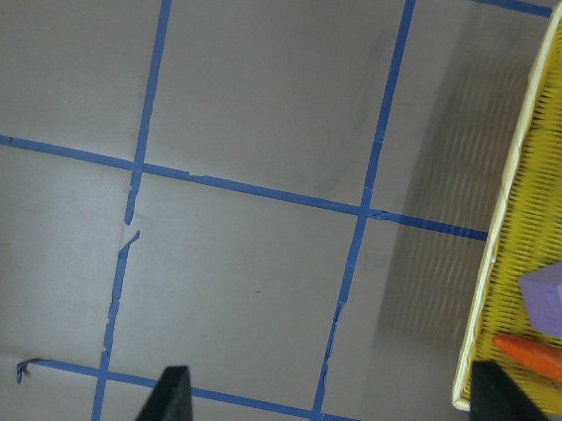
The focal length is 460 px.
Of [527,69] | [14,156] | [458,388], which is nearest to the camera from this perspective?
[458,388]

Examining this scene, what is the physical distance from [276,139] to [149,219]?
0.159 m

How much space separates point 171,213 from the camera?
491 millimetres

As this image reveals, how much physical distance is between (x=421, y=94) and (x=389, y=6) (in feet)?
0.307

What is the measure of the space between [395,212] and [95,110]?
0.330 m

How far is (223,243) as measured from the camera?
1.617ft

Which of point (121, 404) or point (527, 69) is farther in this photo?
point (121, 404)

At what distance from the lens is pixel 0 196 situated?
0.496 m

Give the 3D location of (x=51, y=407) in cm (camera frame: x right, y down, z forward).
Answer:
(-25.9, 22.2, 52.4)

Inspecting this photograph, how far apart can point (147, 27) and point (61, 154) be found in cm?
15.9

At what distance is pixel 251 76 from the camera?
47.0 centimetres

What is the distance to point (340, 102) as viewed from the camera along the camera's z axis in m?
0.470

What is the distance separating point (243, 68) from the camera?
1.541 ft

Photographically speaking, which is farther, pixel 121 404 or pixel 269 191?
pixel 121 404

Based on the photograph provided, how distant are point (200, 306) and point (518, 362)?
342 mm

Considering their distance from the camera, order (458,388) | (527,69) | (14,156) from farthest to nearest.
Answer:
(14,156) > (527,69) > (458,388)

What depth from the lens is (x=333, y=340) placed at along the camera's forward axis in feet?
1.644

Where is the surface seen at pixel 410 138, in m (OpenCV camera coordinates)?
(0.134, -0.075, 0.472)

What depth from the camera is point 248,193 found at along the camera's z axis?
0.485 metres

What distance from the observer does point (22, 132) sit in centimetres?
48.7

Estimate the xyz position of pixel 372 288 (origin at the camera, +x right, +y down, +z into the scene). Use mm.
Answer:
(98, 84, 493)

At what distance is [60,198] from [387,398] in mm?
415
